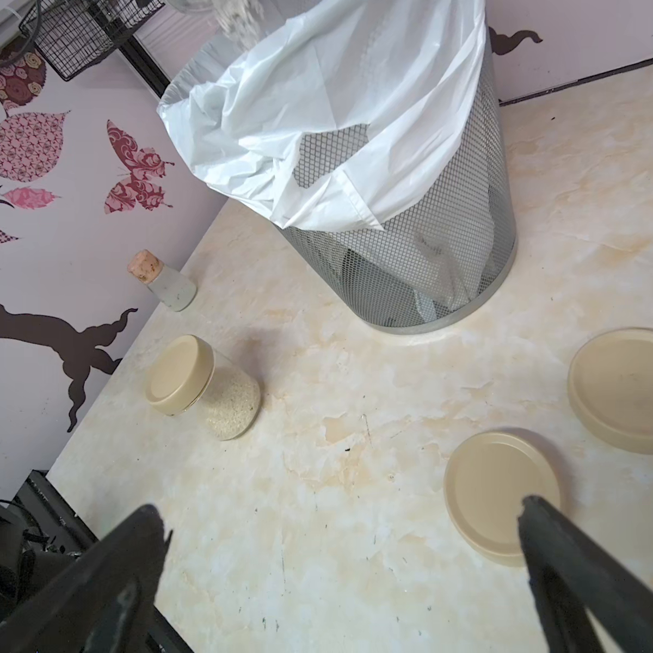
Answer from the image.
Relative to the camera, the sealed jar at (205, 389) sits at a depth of 393 mm.
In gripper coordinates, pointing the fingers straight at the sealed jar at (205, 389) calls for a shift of 149 mm left and 155 mm down.
